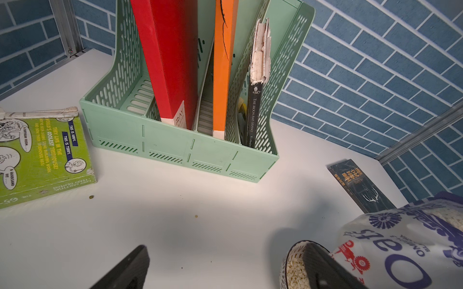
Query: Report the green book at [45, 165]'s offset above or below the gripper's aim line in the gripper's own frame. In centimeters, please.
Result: Down: 2.1 centimetres
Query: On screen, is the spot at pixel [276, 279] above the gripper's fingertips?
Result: No
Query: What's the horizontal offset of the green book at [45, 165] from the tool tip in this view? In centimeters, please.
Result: Left: 24.3 centimetres
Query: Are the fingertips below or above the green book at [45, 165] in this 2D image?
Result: Below
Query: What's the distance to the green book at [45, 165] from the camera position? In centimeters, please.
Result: Around 21.8 centimetres
